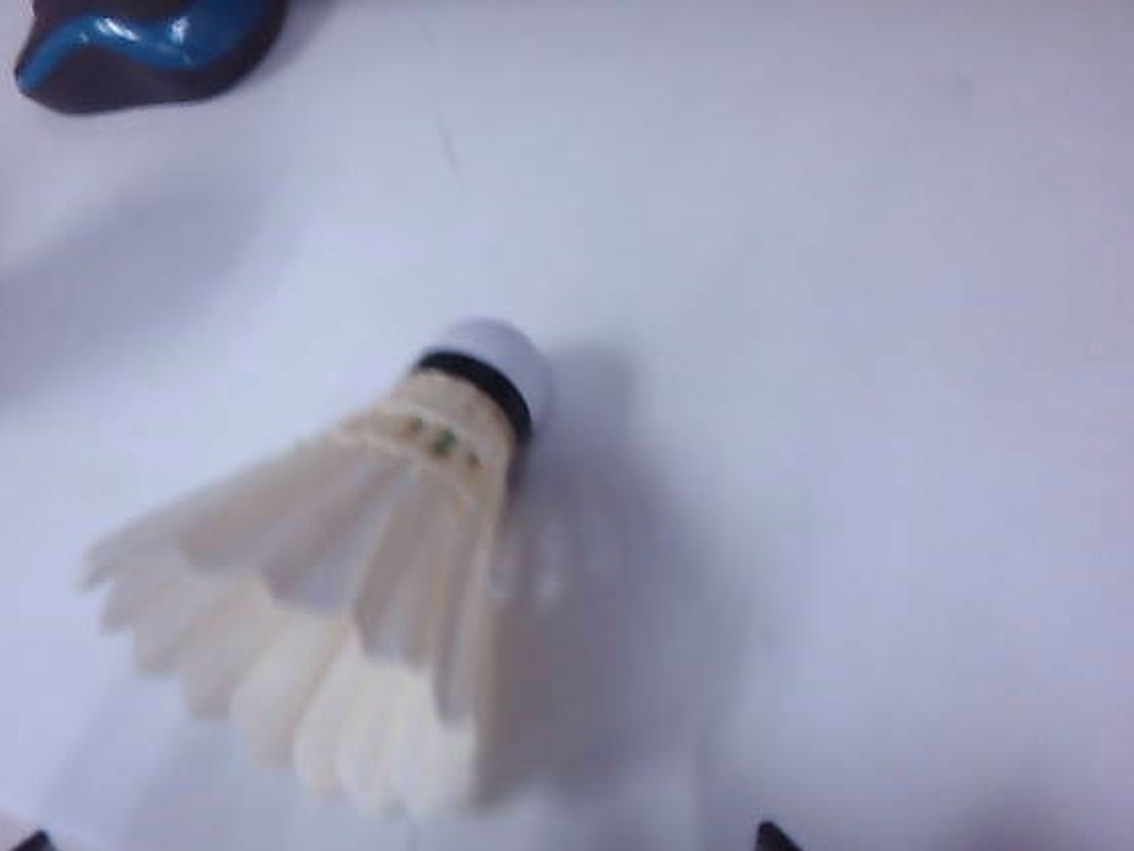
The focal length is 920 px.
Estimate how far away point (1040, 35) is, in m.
0.204
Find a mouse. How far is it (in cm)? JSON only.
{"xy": [146, 47], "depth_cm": 28.2}
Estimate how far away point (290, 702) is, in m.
0.170
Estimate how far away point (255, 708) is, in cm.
17.2
